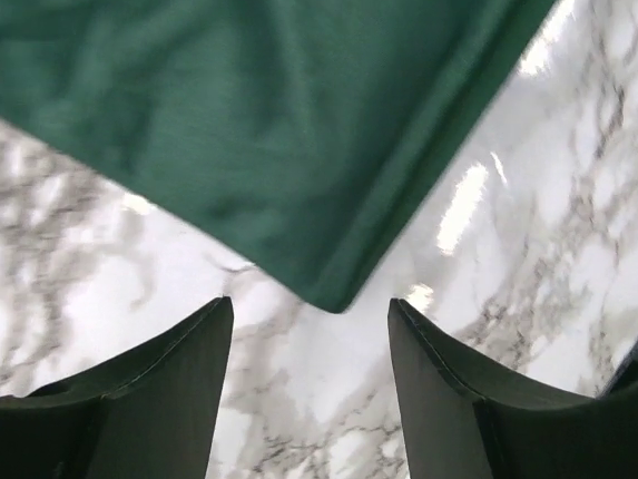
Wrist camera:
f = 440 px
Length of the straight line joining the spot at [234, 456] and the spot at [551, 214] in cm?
approximately 23.0 cm
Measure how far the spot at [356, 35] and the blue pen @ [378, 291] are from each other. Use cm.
There isn't a blue pen in this view.
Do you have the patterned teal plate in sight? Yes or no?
no
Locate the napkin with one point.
[303, 148]
